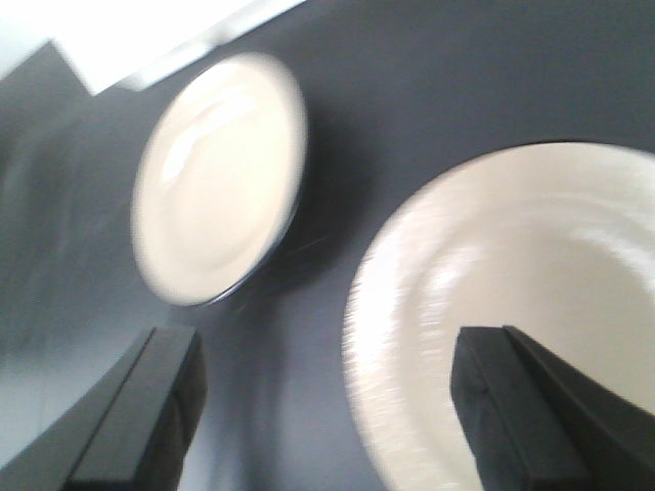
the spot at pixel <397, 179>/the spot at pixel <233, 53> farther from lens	the spot at pixel <233, 53>
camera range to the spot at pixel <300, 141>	0.375 meters
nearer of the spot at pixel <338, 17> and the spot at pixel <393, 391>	the spot at pixel <393, 391>
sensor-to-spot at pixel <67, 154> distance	0.752 meters
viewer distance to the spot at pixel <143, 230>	0.475 meters
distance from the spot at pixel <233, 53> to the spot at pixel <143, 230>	0.219 meters
